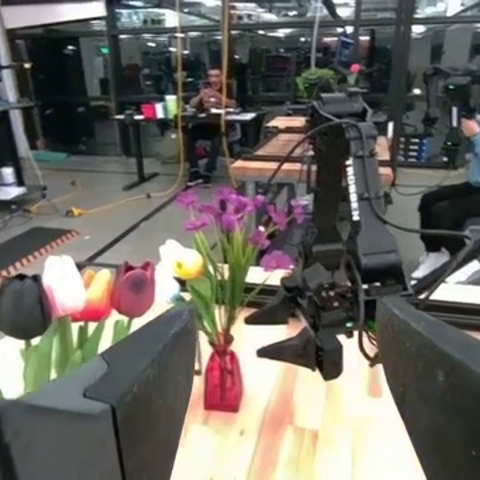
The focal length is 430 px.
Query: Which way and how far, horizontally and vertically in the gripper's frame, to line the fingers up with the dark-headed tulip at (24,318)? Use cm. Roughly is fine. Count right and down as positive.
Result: -16, 9
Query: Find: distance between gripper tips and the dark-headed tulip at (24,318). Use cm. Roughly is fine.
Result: 25
